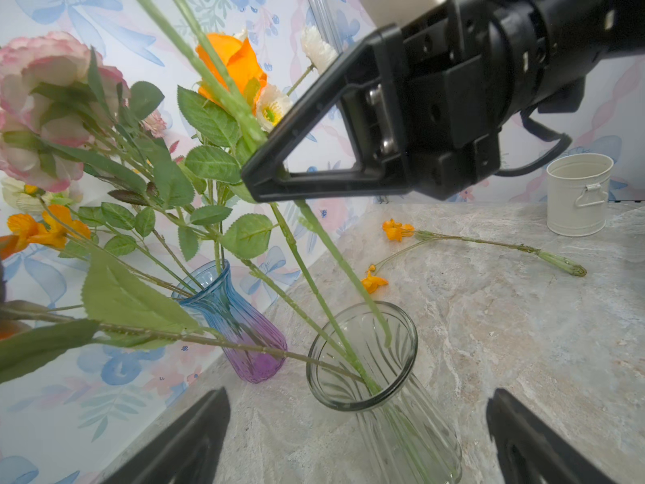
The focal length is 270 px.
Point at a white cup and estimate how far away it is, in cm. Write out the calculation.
Position in the image: (577, 194)
Edges: (580, 153), (580, 236)
Apparent span = 236 − 153 = 83 px
Physical span ≈ 14.7 cm
Depth = focal length × physical span / apparent span = 270 × 14.7 / 83 = 47.8 cm
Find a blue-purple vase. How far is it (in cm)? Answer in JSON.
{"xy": [233, 318], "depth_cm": 48.7}
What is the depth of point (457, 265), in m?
0.575
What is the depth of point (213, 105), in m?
0.237
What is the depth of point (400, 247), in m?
0.709
